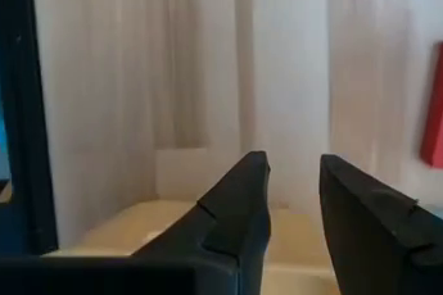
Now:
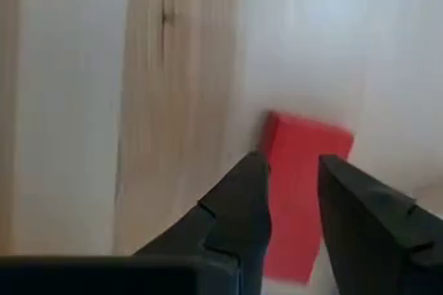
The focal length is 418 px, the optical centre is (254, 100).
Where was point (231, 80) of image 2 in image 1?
[409, 23]
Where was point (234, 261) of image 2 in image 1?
on the gripper
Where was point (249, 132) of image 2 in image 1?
[426, 62]
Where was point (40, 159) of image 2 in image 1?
[273, 99]
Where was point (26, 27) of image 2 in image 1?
[257, 4]
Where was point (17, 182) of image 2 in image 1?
[258, 118]
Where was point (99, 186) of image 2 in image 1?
[316, 116]
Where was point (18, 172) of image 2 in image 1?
[259, 110]
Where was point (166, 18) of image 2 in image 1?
out of view
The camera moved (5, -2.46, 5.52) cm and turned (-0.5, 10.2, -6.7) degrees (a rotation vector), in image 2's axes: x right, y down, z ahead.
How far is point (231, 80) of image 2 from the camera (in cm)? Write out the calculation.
Same point in image 1: (409, 23)
Lens distortion: small
Without the rotation = (409, 23) rotated by (0.5, -10.2, 6.7) degrees = (337, 37)
Shift in x = 337 - 231 = 106 px
Pixels from centre = 337 - 254 = 83 px
Depth = (focal length × move right - pixels from centre × move ahead) / shift = (418 × 5 - 83 × 5.52) / 106 = (2090 - 458.16) / 106 = 1631.84 / 106 = 15.4 cm
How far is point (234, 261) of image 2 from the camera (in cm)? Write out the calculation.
Same point in image 1: it moves with the camera, so can't triangulate
Estimated depth ≈ 6.0 cm
